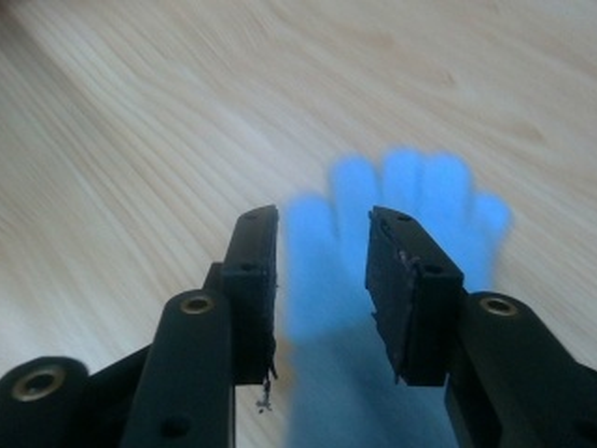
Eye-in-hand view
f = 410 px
* **the spot at column 135, row 116 depth value:** 0.201 m
* **the spot at column 49, row 256 z-depth:** 0.166 m
* **distance from the spot at column 27, row 152 to the spot at column 362, row 406:** 0.190 m
* **the spot at column 286, row 96 distance from lens:** 0.205 m
